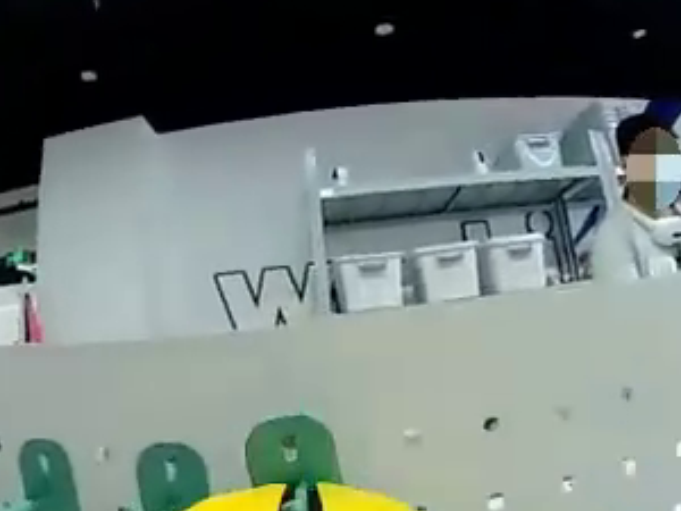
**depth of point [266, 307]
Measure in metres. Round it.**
~2.61 m.

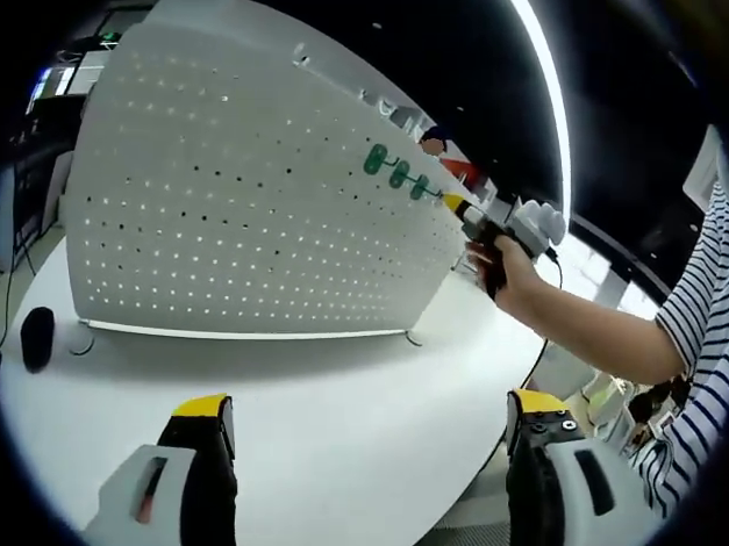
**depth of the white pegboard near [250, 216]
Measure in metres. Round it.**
~0.26 m.

